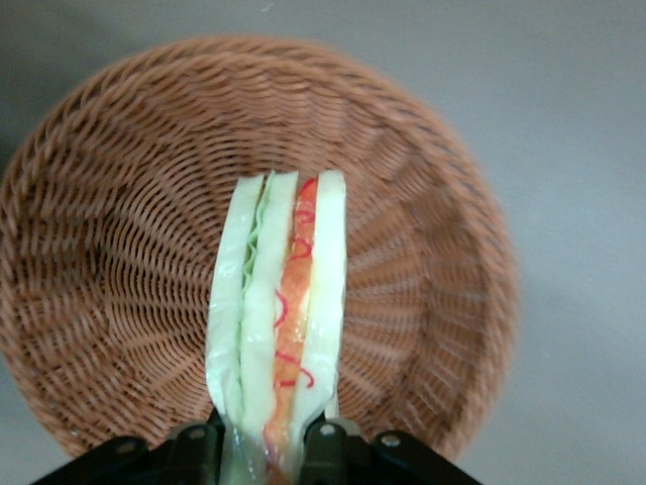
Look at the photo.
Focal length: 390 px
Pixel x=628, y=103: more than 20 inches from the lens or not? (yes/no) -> No.
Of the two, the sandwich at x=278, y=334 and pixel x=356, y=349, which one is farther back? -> Pixel x=356, y=349.
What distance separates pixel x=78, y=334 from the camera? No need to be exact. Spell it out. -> Ten inches.
